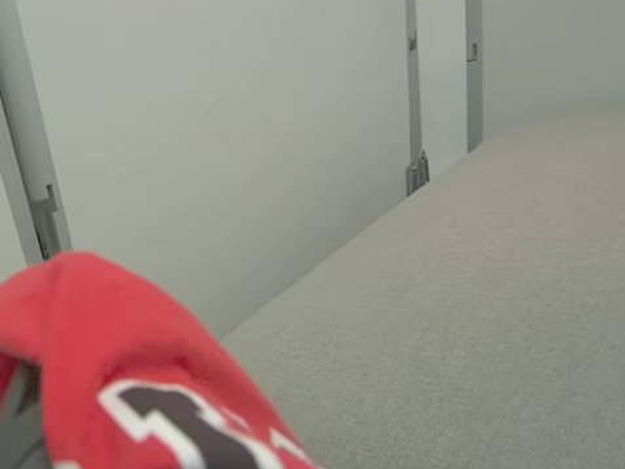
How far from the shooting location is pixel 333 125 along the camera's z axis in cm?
129.7

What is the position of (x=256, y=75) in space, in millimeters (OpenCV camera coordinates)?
(-90, -255, 1062)

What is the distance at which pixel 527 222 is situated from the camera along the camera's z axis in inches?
31.54

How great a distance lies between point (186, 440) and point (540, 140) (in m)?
1.115

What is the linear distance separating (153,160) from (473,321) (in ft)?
1.538

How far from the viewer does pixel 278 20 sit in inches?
43.03

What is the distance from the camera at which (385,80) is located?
4.802 ft

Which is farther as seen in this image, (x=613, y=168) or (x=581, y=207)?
(x=613, y=168)

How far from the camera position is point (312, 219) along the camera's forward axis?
1.285 m

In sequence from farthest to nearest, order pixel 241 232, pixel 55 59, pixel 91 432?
pixel 241 232
pixel 55 59
pixel 91 432

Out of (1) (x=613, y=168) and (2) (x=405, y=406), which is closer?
(2) (x=405, y=406)

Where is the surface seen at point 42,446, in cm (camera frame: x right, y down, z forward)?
(-2.9, 2.4, 6.5)

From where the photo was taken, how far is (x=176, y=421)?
0.067 m

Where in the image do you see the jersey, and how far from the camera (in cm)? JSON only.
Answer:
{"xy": [118, 368], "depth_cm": 7.5}

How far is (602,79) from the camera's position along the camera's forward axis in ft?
4.320

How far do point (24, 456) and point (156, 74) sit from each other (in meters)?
0.851

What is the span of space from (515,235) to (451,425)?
319 mm

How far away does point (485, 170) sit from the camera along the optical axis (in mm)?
998
